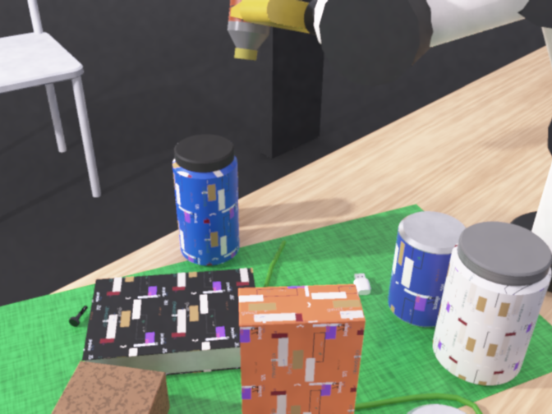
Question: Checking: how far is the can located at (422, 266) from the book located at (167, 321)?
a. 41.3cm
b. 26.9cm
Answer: b

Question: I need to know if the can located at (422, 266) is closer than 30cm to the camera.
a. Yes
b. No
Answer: b

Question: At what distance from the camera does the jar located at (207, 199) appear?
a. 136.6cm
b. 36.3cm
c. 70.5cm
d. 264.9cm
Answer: c

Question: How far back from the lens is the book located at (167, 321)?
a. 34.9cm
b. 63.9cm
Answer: b

